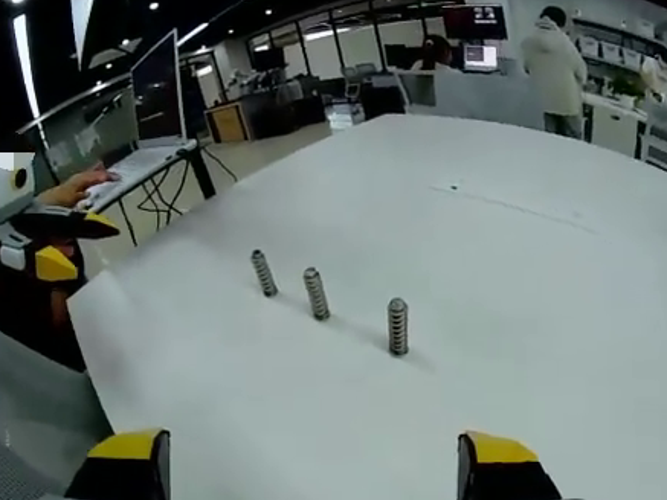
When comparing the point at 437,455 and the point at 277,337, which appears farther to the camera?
the point at 277,337

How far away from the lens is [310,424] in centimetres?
22.2

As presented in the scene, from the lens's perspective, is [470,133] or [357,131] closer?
[470,133]

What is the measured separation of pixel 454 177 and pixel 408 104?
79.96 inches

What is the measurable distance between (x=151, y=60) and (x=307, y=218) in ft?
1.71

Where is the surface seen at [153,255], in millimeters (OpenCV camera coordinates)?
(-325, 1, 524)

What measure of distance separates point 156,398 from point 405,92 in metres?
2.52

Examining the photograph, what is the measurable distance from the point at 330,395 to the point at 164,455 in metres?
0.19

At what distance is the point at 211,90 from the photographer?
536.4 cm

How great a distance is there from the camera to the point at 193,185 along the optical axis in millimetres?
3349

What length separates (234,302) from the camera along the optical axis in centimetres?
36.6

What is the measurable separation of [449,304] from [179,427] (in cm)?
28.3

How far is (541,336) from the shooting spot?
24.9 cm

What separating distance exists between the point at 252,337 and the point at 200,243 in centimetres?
27.2

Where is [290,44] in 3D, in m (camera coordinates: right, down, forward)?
(-0.721, -4.044, 5.352)

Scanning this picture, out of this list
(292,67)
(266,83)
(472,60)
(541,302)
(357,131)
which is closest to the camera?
(541,302)

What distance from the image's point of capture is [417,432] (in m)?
0.20

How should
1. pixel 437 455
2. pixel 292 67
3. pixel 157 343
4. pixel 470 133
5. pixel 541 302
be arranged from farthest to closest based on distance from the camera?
1. pixel 292 67
2. pixel 470 133
3. pixel 157 343
4. pixel 541 302
5. pixel 437 455

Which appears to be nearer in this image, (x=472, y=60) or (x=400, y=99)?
(x=472, y=60)

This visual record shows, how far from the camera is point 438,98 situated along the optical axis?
116.6cm

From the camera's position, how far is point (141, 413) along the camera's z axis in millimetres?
244

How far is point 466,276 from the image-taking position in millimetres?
335

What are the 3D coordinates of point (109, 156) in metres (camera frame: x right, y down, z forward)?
(-3.985, -1.888, 4.696)
